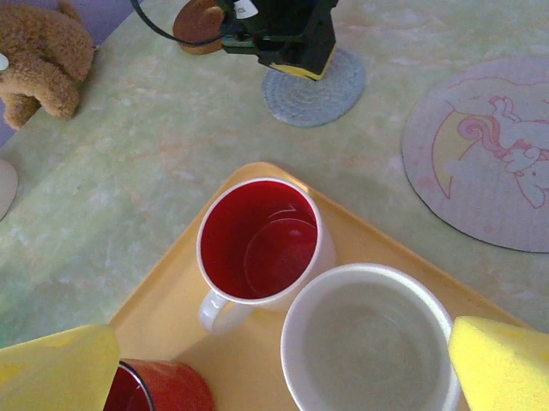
Q: Rotating the image by a full turn, which half holds the white cup seen at (369,342), left or right?
A: right
Q: To slip past the white cup seen at (369,342) without contact, should the gripper travel along the left or right part of the frame?
A: left
Q: If this photo were rotated 180 degrees, would the yellow tray seen at (154,300) end up left of centre?
A: no
